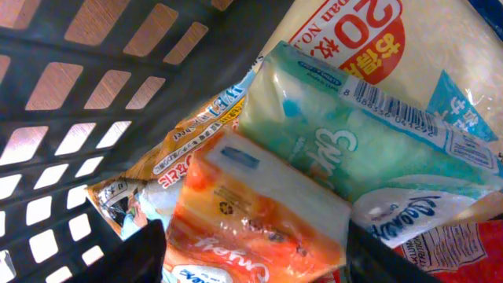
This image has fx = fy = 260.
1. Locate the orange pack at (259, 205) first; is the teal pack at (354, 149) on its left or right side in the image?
right
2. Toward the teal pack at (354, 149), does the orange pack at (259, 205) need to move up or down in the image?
up
